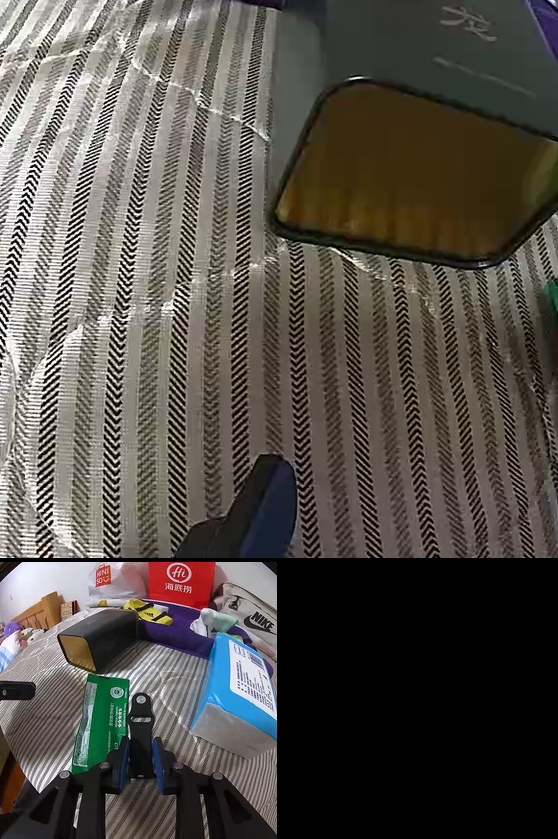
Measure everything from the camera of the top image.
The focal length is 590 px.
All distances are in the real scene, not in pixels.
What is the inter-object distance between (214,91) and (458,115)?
0.10 metres

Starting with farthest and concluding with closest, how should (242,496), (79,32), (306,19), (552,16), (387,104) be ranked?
(552,16)
(79,32)
(306,19)
(387,104)
(242,496)

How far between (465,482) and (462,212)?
0.254ft

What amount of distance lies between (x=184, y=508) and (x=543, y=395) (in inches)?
4.58

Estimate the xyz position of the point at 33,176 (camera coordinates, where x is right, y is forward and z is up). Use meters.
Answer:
(-0.074, 0.163, 0.030)

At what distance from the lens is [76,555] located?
0.12 meters

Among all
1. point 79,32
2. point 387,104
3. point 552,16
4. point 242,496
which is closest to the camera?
point 242,496

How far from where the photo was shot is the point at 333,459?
14.5 cm

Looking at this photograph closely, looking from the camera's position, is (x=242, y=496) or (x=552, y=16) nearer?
(x=242, y=496)

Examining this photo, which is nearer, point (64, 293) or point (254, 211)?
point (64, 293)

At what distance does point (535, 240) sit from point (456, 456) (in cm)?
9.5

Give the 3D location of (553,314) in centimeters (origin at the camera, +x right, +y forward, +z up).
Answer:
(9.5, 19.0, -1.2)

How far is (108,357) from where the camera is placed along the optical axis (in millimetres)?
143

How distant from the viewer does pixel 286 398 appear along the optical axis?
0.494 ft

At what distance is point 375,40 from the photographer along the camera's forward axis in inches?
5.28

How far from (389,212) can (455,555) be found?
0.10 meters

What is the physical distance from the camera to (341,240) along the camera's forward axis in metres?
0.18

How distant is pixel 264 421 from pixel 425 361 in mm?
53

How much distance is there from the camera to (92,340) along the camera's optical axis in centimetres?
14.4

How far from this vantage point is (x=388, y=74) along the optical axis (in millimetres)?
128

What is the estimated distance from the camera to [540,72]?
150 mm

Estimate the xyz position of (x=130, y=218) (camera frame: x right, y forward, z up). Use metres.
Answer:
(-0.043, 0.165, 0.017)

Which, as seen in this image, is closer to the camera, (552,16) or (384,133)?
(384,133)
